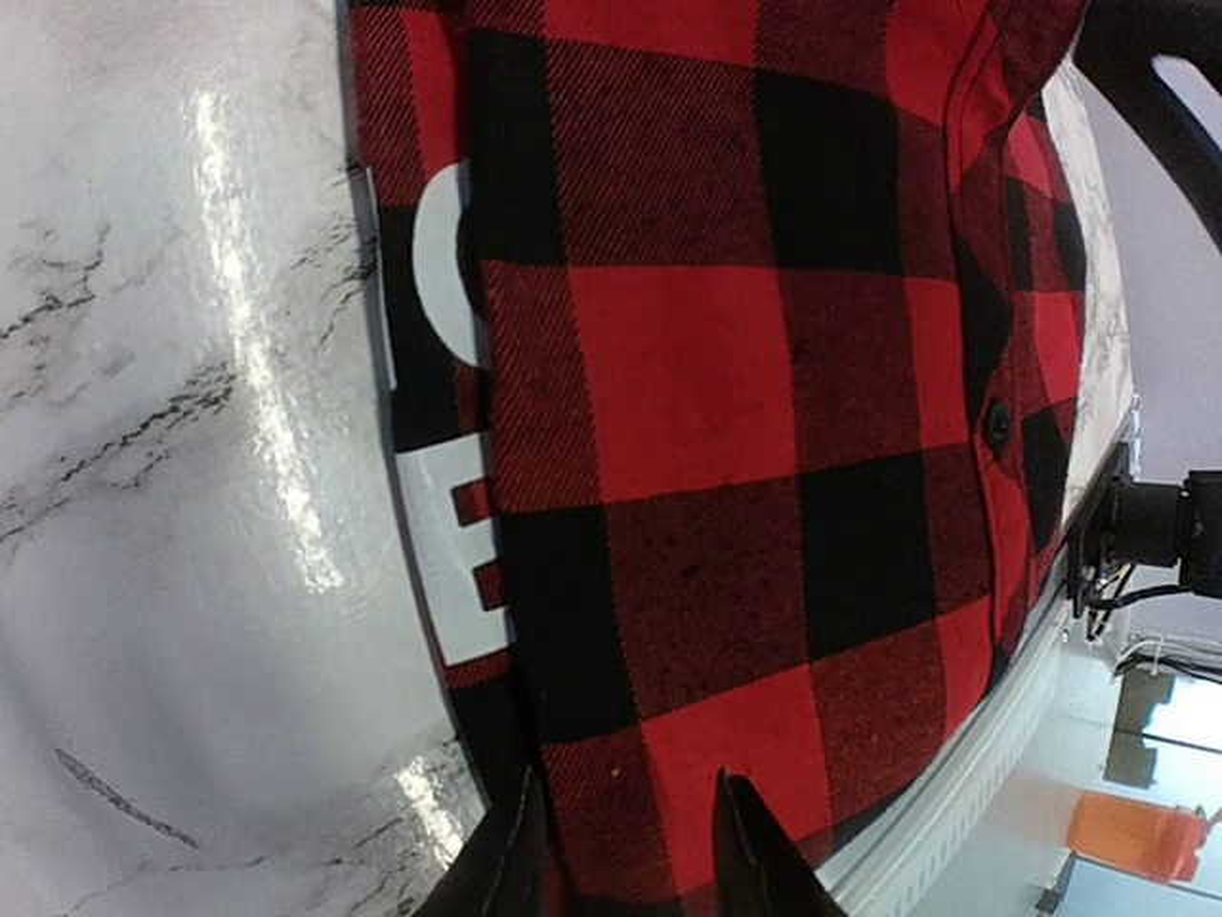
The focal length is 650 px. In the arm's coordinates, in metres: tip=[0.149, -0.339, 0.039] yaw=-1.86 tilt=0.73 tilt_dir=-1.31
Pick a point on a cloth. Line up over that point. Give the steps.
Cloth: at (774, 247)
Going straight down, the gripper lands at: (588, 777)
Offset right in the image ≈ 0.037 m
Offset up in the image ≈ 0.092 m
Image right, in the arm's axes = (cos(yaw), sin(yaw)) = (cos(-1.86), sin(-1.86)) = (-0.285, -0.958)
Image up, in the arm's axes = (-sin(yaw), cos(yaw)) = (0.958, -0.285)
Move = offset right · image right + offset up · image up = 0.037 · (-0.285, -0.958) + 0.092 · (0.958, -0.285) = (0.078, -0.062) m
New position = tip + move = (0.149, -0.339) + (0.078, -0.062) = (0.227, -0.401) m
Length of the move = √(0.078² + (-0.062)²) = 0.100 m
Lined up already (within 0.02 m)? 0.100 ≥ 0.02, so no
